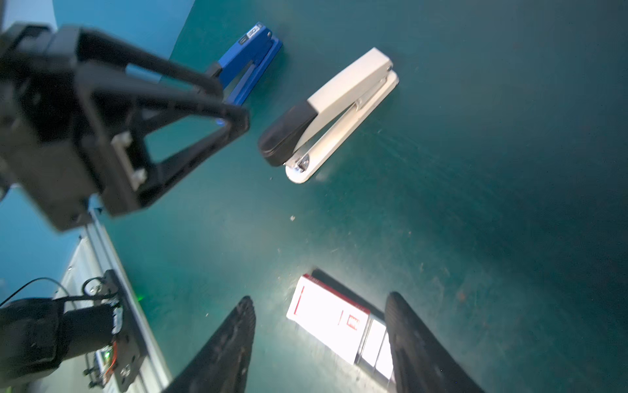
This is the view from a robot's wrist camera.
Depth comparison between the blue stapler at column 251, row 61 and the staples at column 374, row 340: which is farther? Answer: Between the blue stapler at column 251, row 61 and the staples at column 374, row 340, the one lying at greater depth is the blue stapler.
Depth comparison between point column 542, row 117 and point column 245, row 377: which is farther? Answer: Between point column 542, row 117 and point column 245, row 377, the one lying at greater depth is point column 542, row 117.
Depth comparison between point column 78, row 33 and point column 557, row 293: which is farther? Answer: Between point column 78, row 33 and point column 557, row 293, the one lying at greater depth is point column 557, row 293.
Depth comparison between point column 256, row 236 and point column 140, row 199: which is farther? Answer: Between point column 256, row 236 and point column 140, row 199, the one lying at greater depth is point column 256, row 236.
